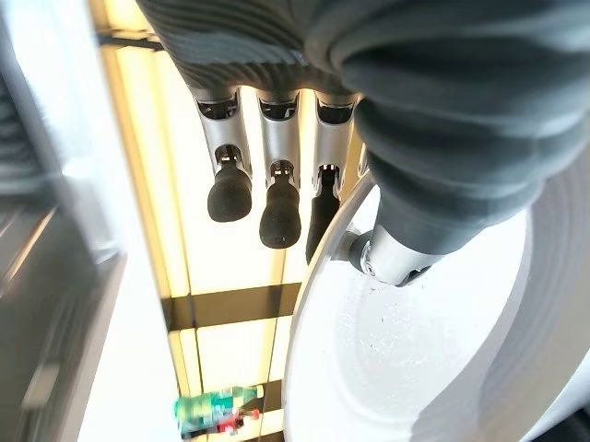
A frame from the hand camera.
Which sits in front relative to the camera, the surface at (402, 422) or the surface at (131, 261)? The surface at (402, 422), by the look of it.
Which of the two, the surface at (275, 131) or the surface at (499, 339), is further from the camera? The surface at (499, 339), it's more distant.
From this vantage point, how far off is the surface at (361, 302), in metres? 0.146 m, roughly.
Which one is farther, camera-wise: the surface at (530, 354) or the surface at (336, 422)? The surface at (530, 354) is farther.
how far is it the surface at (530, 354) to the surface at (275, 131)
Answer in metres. approx 0.206 m
